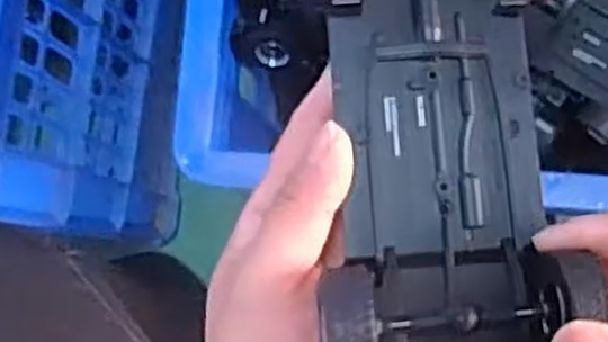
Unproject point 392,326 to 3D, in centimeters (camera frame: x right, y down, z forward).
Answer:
(2.7, 4.8, 27.0)

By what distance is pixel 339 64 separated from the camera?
0.30 m

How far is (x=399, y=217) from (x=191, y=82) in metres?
0.29

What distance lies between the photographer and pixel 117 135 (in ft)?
2.73

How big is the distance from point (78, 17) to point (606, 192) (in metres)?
0.44

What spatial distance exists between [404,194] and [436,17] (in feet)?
0.21

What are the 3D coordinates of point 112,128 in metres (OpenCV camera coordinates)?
(-0.164, -0.037, 0.811)

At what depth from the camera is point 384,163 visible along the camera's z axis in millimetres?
293

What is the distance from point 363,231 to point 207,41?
29.9 centimetres

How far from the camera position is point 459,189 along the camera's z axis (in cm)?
29.2

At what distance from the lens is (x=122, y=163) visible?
2.782 ft

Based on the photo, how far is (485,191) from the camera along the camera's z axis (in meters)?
0.29

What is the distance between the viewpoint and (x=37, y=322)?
551 mm

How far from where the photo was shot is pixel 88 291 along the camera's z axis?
577mm

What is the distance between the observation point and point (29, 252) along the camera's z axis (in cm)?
57.2

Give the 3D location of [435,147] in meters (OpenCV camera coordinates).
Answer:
(0.044, -0.008, 0.295)
